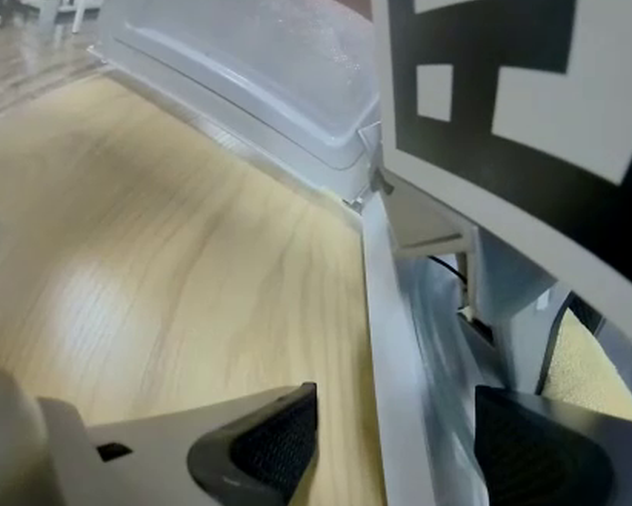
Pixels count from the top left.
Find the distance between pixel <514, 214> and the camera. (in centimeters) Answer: 3 cm
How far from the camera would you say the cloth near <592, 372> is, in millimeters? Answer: 55 mm
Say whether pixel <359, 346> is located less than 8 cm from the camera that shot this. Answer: nope
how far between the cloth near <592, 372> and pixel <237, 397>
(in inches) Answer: 7 in
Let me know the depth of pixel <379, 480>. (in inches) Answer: 3 in
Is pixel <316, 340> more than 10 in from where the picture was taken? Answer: nope
